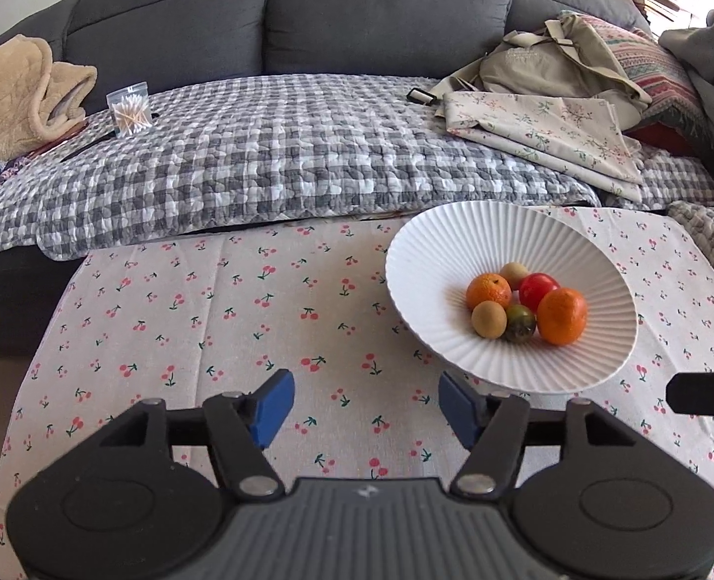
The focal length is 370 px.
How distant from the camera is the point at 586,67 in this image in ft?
1.67

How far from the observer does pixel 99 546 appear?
0.120 feet

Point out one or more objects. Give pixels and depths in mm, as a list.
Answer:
- grey-white checked quilt (282, 155): 388 mm

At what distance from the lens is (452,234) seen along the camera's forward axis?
12.87 inches

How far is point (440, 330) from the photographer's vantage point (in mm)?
248

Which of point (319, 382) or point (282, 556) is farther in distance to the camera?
point (319, 382)

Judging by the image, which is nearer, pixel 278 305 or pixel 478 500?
pixel 478 500

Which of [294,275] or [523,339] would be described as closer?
[523,339]

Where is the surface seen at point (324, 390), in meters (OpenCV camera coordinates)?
(-0.022, 0.069, 0.248)

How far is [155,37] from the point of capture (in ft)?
2.07

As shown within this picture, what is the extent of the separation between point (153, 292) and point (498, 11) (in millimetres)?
923

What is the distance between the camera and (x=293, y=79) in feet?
2.22

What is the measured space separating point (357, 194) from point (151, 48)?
2.411 feet

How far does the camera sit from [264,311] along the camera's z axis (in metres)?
0.30

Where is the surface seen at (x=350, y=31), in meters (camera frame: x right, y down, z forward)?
(-0.018, -0.570, 0.671)

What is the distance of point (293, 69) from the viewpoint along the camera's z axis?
72.4 centimetres

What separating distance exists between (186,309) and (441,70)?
736 mm

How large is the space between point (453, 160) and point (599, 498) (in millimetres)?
410
